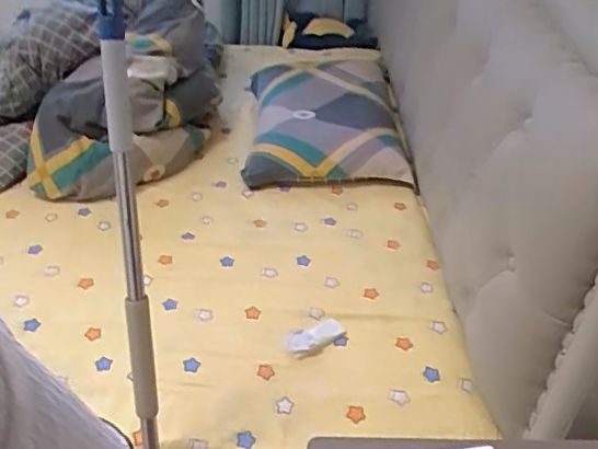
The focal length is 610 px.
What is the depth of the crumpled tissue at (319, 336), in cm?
116.7
